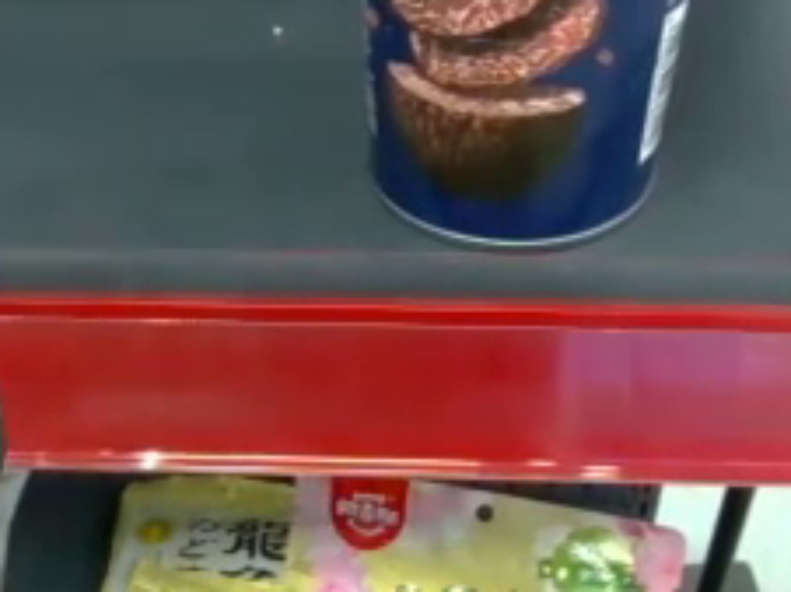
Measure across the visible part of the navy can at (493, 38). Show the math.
True span ≈ 6.4 cm
Opposite edges: (369, 38), (680, 38)
Span in the image = 680 − 369 = 311 px
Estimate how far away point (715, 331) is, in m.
0.259
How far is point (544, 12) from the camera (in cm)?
21.8
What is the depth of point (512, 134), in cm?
23.7
